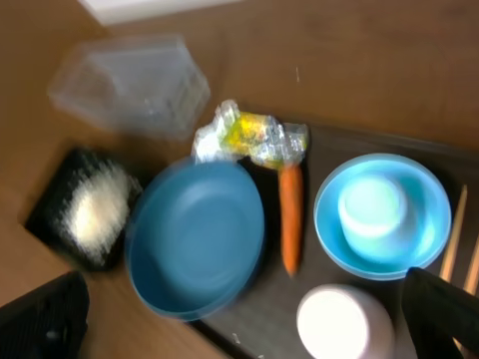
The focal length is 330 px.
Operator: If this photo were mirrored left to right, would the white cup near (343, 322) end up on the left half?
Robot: Yes.
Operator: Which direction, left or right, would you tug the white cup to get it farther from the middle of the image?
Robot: Right.
